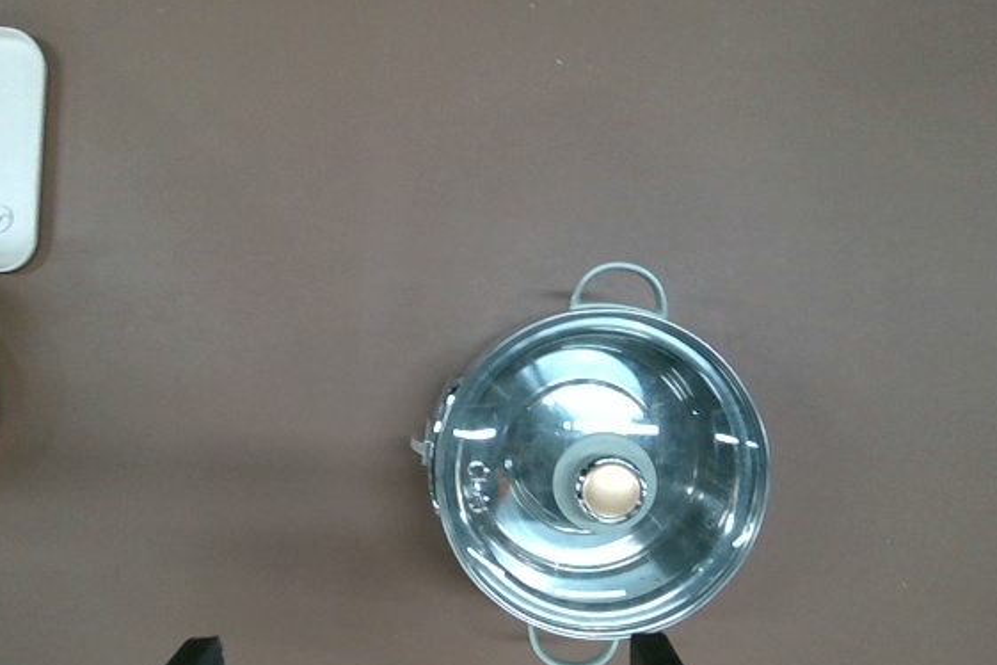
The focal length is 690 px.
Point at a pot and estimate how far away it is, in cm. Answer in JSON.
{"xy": [594, 454], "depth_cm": 45.5}
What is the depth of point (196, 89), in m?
0.62
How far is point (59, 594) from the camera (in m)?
0.65
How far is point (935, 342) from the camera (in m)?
0.61
